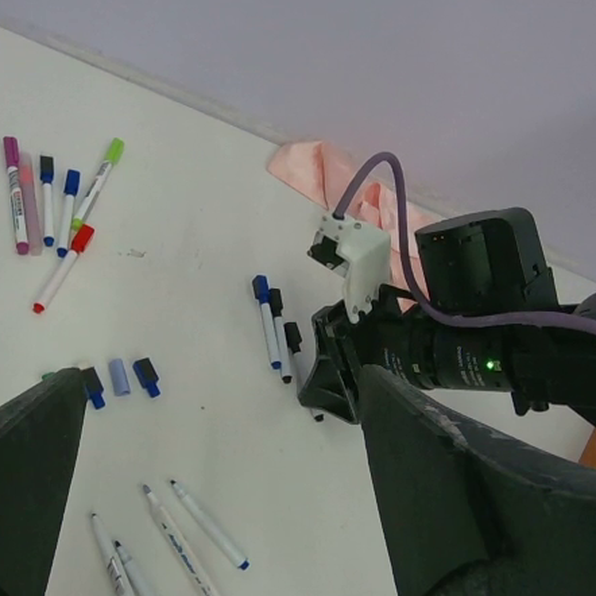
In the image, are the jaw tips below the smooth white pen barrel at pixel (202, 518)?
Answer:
No.
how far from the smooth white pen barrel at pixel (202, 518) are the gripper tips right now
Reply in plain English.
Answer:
Something like 11.5 in.
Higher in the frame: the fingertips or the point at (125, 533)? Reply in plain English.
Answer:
The fingertips are higher in the frame.
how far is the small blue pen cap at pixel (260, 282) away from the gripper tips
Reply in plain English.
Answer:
Around 16.0 in, I'd say.
